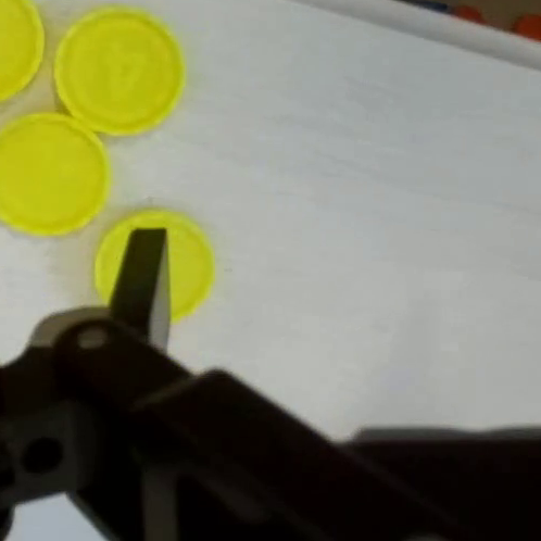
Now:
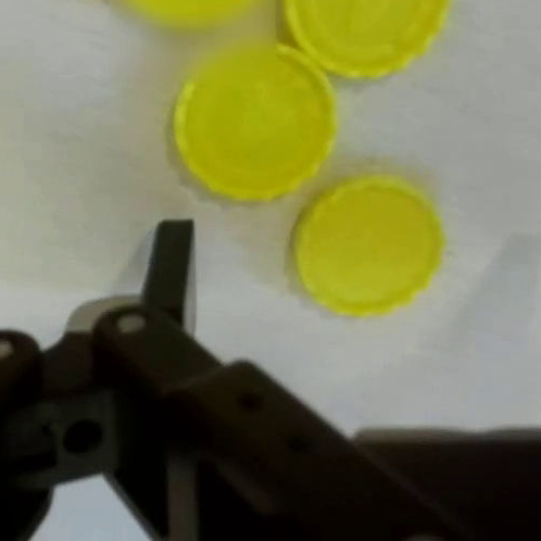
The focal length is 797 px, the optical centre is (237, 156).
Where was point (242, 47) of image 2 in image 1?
[26, 117]
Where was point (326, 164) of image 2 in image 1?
[111, 204]
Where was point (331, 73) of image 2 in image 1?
[100, 133]
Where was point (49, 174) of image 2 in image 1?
out of view
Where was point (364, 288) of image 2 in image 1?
hidden
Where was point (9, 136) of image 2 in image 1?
out of view
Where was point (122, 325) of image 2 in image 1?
on the gripper
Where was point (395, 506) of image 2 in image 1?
on the gripper
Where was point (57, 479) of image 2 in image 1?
on the gripper
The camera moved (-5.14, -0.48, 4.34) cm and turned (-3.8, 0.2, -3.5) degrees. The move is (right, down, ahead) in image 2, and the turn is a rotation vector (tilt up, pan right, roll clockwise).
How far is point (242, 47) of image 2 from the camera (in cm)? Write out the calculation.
In image 1: (26, 117)
Lens distortion: small
Without the rotation = (26, 117) rotated by (3.8, -0.2, 3.5) degrees = (26, 51)
Disparity in x = 26 - 242 = -216 px
Pixels from centre = 26 - 237 = -211 px
Depth = (focal length * move right - pixels from centre * move ahead) / disparity = (797 * (-5.14) - (-211) * 4.34) / (-216) = (-4096.58 - (-915.74)) / (-216) = -3180.84 / (-216) = 14.7 cm
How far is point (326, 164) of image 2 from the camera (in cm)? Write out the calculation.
In image 1: (111, 204)
Lens distortion: small
Without the rotation = (111, 204) rotated by (3.8, -0.2, 3.5) degrees = (107, 143)
Disparity in x = 107 - 326 = -219 px
Pixels from centre = 107 - 237 = -130 px
Depth = (focal length * move right - pixels from centre * move ahead) / disparity = (797 * (-5.14) - (-130) * 4.34) / (-219) = (-4096.58 - (-564.2)) / (-219) = -3532.38 / (-219) = 16.1 cm
